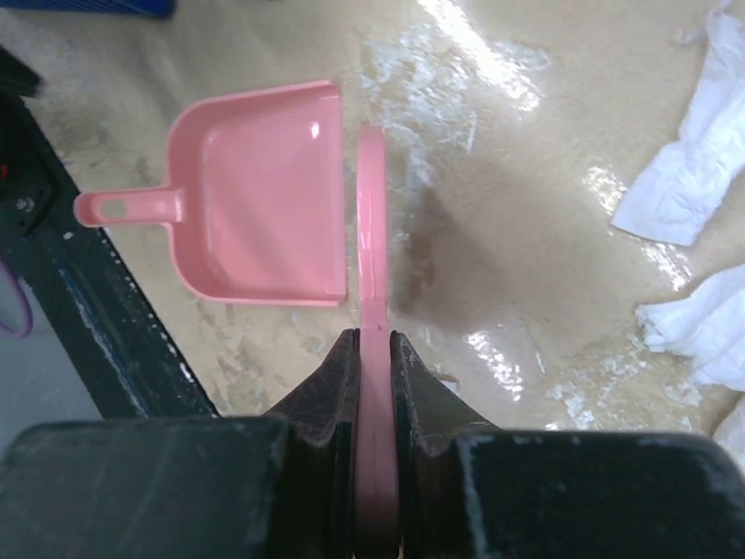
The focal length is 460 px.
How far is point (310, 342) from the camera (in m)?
0.32
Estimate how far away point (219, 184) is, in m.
0.34
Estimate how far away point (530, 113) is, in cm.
25.2
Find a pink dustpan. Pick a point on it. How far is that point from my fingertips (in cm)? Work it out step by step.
Where the fingertips would meet: at (377, 341), depth ≈ 14.9 cm
Pink dustpan: at (249, 200), depth ≈ 33.1 cm
Forward = object depth − fingertip depth = 33.1 − 14.9 = 18.2 cm
Right of the fingertips ≈ -9.4 cm
Down from the fingertips ≈ -8.0 cm
Total distance = √(forward² + right² + down²) = √(18.2² + (-9.4)² + (-8.0)²) = 22.0 cm
